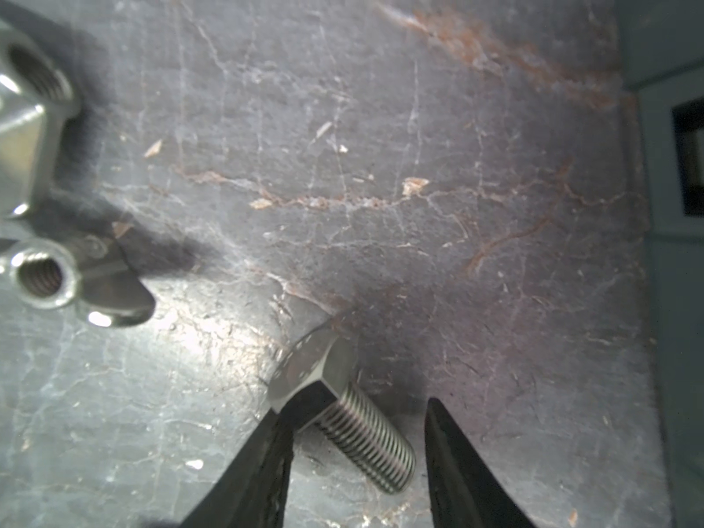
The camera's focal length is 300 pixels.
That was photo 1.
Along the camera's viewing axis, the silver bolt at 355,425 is 0.085 metres out.
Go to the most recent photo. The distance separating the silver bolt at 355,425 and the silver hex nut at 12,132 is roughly 0.111 metres.
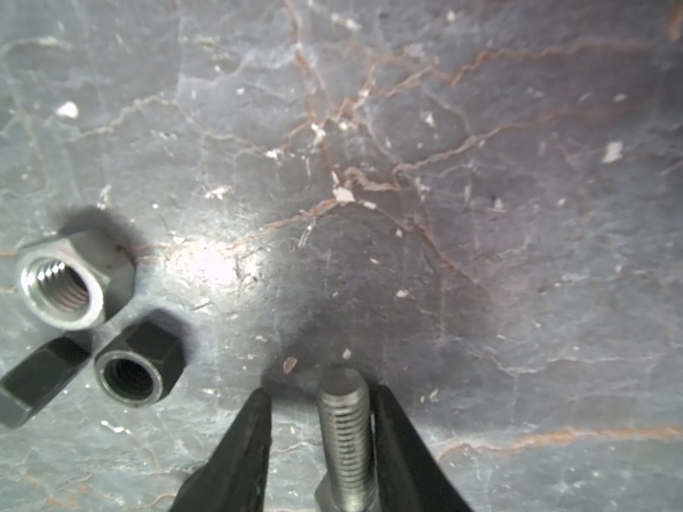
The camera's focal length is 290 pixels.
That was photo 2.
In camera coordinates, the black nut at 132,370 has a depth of 0.086 metres.
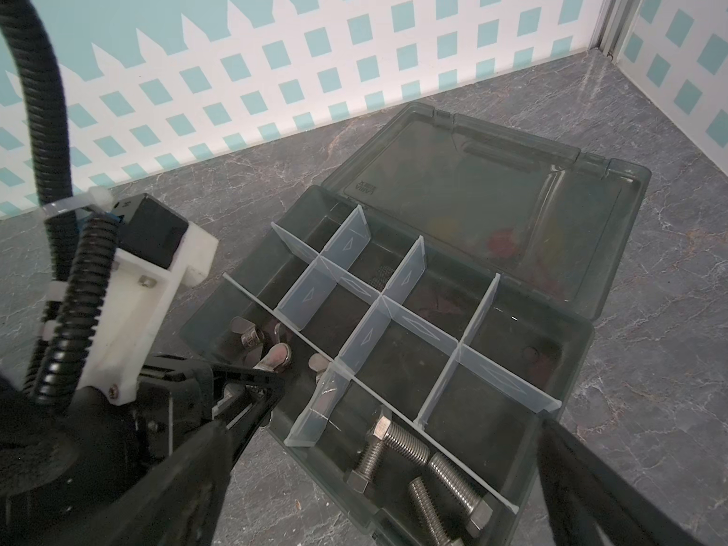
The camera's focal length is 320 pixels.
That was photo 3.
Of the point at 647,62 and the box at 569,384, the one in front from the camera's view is the box at 569,384.
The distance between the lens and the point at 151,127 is 0.505 metres.
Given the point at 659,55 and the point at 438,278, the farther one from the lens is the point at 659,55.
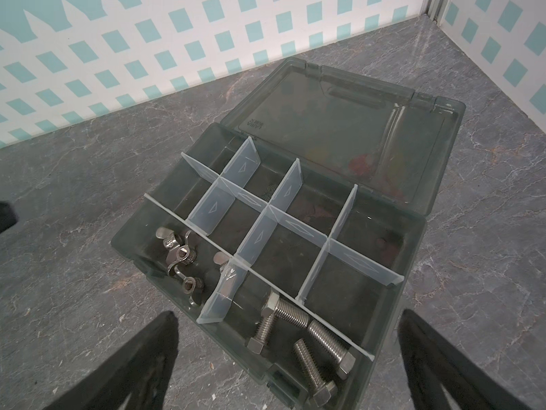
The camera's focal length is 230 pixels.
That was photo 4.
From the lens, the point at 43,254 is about 0.362 metres away.
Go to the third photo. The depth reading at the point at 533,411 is 0.243 metres.
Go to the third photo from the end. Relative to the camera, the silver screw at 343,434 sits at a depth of 0.086 metres.
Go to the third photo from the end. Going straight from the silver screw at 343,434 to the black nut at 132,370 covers 0.068 metres.
